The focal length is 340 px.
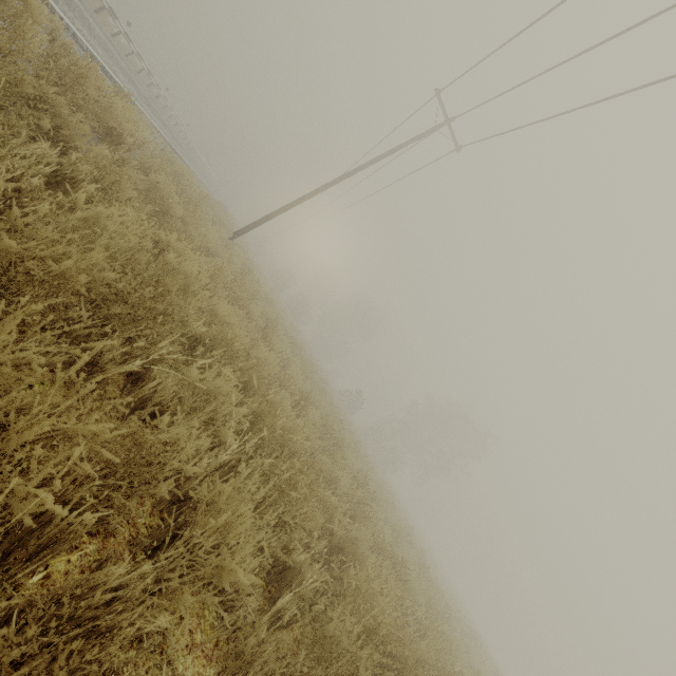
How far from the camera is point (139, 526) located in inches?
75.1

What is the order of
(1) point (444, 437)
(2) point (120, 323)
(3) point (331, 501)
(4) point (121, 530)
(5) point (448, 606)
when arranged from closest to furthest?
1. (4) point (121, 530)
2. (2) point (120, 323)
3. (3) point (331, 501)
4. (5) point (448, 606)
5. (1) point (444, 437)

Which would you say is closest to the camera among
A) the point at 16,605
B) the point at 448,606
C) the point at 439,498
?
the point at 16,605

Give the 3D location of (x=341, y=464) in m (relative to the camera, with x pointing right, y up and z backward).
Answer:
(0.07, -2.46, -6.60)

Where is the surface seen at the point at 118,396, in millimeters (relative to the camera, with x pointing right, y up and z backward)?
(-1540, -412, -2375)

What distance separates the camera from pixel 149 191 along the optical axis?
5219 mm

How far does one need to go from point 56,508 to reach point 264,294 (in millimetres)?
12550

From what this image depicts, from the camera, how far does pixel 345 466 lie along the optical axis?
6973 mm

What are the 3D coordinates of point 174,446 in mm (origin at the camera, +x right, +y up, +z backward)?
(-918, -609, -1900)

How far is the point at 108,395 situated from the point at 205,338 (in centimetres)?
164

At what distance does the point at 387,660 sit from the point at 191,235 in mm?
6219

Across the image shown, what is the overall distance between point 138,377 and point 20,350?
89 centimetres

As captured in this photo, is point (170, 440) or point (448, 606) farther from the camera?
point (448, 606)

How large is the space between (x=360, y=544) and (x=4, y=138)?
5422 mm

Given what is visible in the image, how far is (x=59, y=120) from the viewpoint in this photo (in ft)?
10.6

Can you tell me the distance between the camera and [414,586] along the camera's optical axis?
7.09 m

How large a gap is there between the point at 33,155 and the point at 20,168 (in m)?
0.31

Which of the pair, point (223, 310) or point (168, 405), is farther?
point (223, 310)

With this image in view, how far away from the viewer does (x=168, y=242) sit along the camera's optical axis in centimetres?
398

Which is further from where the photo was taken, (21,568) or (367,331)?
(367,331)
